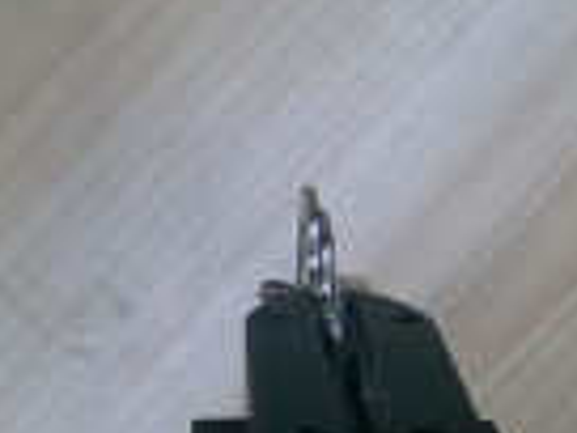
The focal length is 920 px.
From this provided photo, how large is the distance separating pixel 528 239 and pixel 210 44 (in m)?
0.098

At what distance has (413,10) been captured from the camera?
25.3 cm

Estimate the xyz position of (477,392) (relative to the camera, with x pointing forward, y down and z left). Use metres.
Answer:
(0.234, 0.045, -0.048)

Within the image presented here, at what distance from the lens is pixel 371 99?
24.9 cm

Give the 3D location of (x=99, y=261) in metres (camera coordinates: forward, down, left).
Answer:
(0.244, 0.012, 0.051)

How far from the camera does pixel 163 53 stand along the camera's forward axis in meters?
0.254

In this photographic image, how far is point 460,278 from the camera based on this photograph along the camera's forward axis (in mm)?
239

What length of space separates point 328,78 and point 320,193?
0.031 m

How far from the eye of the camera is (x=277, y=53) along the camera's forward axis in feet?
0.827

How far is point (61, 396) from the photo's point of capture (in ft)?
0.779

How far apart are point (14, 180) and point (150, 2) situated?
0.200 feet

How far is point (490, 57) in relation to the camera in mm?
250

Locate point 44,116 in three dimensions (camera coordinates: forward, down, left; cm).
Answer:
(25.2, -2.7, 6.7)

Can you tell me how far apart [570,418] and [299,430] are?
169mm

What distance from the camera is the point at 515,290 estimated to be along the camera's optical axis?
0.781ft

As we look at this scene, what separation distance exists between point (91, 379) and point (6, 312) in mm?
30

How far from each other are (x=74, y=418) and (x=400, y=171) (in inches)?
4.22

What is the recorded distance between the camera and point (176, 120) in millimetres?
250
